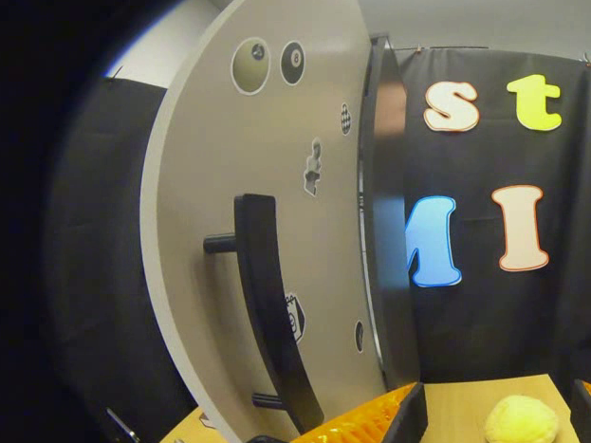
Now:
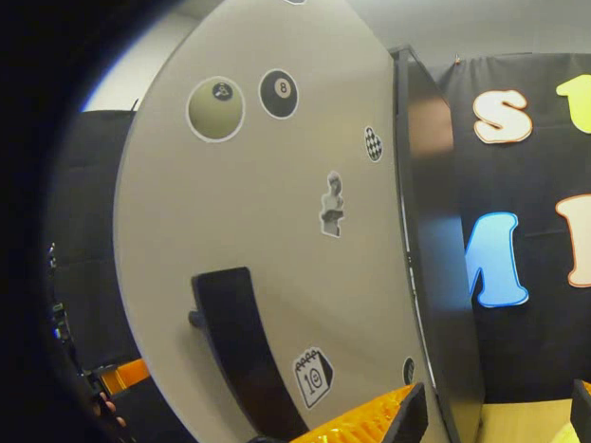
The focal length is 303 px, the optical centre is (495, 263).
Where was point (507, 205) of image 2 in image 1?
[446, 190]
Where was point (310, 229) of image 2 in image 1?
[297, 184]
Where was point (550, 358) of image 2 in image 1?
[481, 339]
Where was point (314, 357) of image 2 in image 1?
[291, 302]
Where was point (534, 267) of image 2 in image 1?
[468, 250]
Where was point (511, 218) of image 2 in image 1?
[450, 203]
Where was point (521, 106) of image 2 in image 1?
[471, 98]
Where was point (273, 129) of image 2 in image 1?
[284, 92]
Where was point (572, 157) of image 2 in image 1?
[512, 150]
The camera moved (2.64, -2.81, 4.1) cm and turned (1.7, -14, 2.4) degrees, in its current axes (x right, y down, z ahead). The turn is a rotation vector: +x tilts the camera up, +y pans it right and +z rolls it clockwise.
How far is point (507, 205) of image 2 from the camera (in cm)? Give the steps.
Same point in image 1: (446, 190)
Lens distortion: too large to triangulate
Depth ≈ 86.3 cm
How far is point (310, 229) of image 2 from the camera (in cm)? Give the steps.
Same point in image 1: (297, 184)
Lens distortion: too large to triangulate
Depth ≈ 19.3 cm
